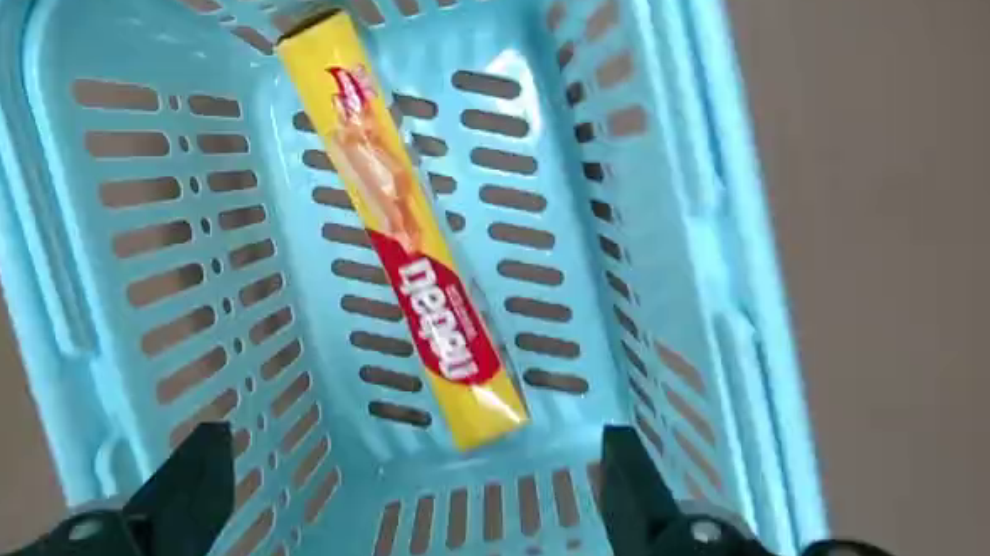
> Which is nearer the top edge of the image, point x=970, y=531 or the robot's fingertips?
the robot's fingertips
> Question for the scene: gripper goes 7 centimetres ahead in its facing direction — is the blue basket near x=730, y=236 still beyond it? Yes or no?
no
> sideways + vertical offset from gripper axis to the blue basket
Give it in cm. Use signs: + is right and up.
9.1, 4.2
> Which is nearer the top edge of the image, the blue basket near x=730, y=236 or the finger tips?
the blue basket near x=730, y=236
